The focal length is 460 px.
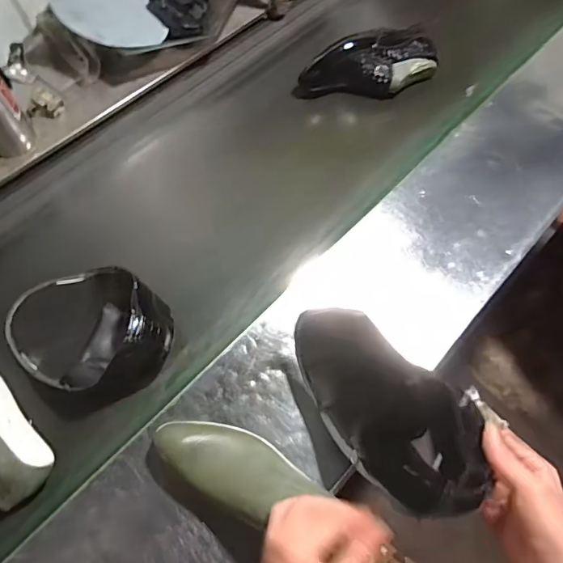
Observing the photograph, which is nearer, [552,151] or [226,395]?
[226,395]

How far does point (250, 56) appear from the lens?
98.5 centimetres

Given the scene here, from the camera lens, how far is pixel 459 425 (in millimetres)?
437

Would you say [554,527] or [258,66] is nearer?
[554,527]

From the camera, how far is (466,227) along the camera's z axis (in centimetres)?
76.3

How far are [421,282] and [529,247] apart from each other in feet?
0.640

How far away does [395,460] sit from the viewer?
50.8cm

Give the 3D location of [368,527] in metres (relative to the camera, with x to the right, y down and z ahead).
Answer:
(0.077, 0.217, 0.408)

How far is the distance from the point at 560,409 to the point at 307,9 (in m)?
1.349

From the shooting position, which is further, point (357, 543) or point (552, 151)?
point (552, 151)

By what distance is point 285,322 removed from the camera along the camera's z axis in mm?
660

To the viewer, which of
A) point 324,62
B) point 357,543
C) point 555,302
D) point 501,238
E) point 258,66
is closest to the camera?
point 357,543

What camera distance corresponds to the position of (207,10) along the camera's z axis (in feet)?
3.079

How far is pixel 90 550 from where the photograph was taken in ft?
1.697

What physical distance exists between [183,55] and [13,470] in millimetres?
785

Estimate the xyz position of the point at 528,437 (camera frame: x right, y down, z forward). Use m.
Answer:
(0.763, 0.481, 1.429)

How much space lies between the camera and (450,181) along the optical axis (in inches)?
30.98

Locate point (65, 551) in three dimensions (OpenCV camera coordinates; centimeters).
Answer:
(-23.9, 29.8, 51.0)

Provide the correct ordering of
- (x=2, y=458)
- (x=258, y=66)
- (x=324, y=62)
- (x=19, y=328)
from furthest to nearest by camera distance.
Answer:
(x=258, y=66) → (x=324, y=62) → (x=19, y=328) → (x=2, y=458)

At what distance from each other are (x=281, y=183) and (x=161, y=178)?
0.889 feet

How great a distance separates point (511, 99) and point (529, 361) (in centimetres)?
91.4

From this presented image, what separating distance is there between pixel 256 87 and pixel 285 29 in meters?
0.146

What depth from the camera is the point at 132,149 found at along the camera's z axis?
0.941 meters
